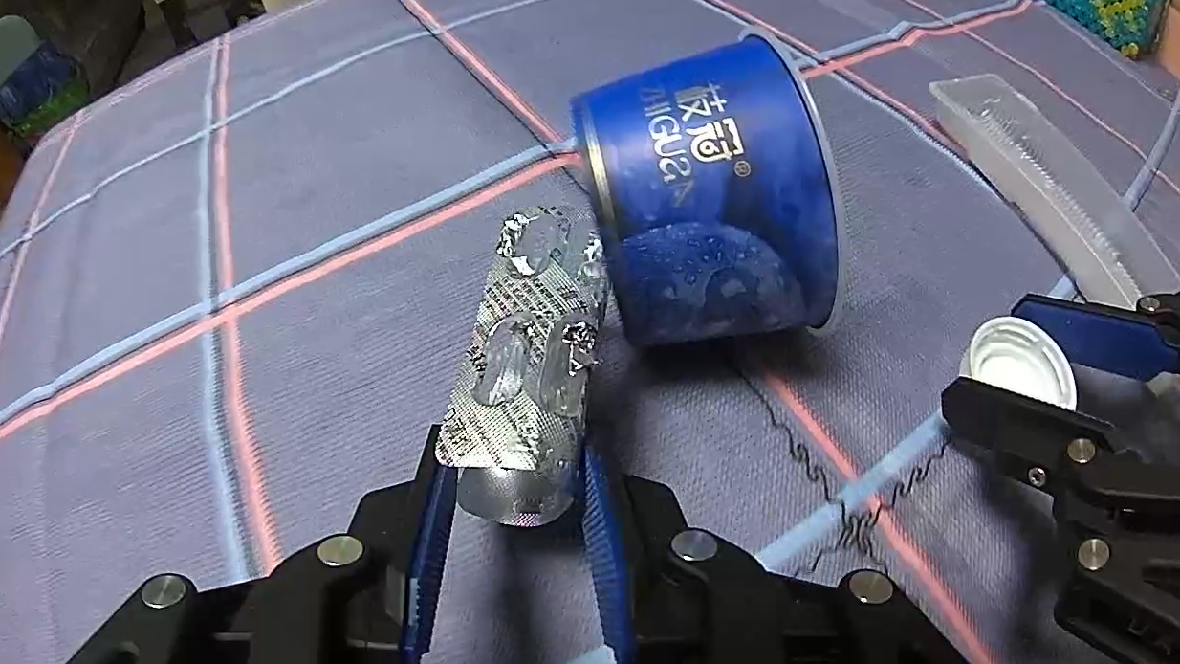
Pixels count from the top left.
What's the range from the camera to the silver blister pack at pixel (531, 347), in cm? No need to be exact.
12 centimeters
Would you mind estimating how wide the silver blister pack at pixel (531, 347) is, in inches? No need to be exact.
1 inch
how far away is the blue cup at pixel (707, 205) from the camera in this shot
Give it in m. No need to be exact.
0.11 meters
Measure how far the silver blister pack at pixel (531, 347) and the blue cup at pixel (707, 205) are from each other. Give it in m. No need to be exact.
0.05 meters
